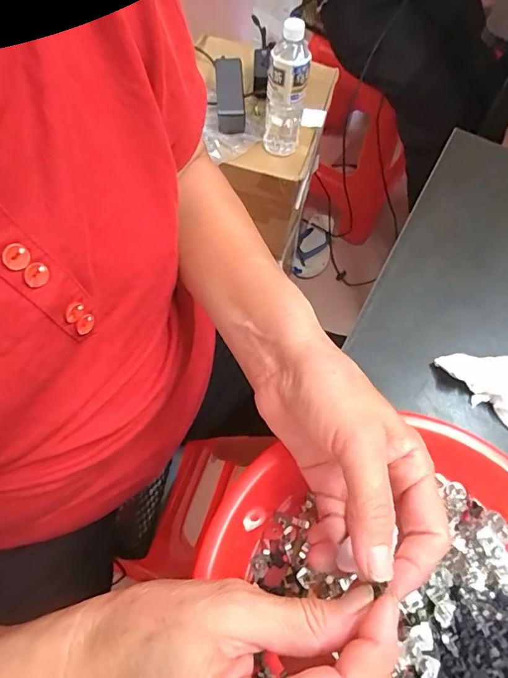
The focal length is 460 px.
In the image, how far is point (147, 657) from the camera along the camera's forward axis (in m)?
0.166

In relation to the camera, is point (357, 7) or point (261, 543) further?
point (357, 7)

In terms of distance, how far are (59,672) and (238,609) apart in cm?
7.5

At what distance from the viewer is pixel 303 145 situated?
2.691ft

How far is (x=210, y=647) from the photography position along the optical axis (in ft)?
0.546

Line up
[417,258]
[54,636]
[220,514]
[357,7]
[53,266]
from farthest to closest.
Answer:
[357,7]
[417,258]
[220,514]
[53,266]
[54,636]

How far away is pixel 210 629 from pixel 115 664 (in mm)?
38

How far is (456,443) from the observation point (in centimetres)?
29.4

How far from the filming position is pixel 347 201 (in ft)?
4.062

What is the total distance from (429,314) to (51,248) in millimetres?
273

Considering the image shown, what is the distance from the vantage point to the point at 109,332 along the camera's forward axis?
0.299 meters

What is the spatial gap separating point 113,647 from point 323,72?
0.993 meters

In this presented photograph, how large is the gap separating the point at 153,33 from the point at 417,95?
2.513 ft

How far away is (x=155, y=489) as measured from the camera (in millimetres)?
536

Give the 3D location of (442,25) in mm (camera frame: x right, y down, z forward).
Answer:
(373, -620, 899)

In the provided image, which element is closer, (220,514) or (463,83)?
(220,514)

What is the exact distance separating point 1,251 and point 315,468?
0.653 ft

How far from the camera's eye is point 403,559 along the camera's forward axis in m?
0.203

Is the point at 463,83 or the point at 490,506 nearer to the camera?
the point at 490,506

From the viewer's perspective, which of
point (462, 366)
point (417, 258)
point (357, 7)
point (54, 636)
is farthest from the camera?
point (357, 7)

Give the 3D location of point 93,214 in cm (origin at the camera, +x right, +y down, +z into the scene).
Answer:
(-8.7, -6.7, 24.5)

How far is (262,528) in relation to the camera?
0.277 meters

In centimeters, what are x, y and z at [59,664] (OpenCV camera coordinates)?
(-7.7, 12.9, 18.1)
